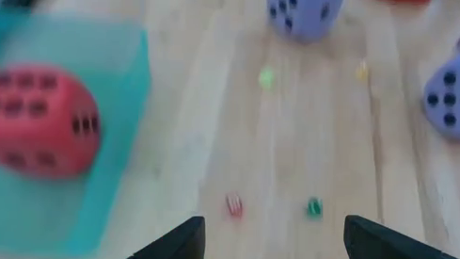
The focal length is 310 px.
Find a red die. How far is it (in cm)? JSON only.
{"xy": [33, 116], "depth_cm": 24.8}
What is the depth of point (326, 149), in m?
0.351
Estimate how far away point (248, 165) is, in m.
0.333
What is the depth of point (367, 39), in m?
0.451
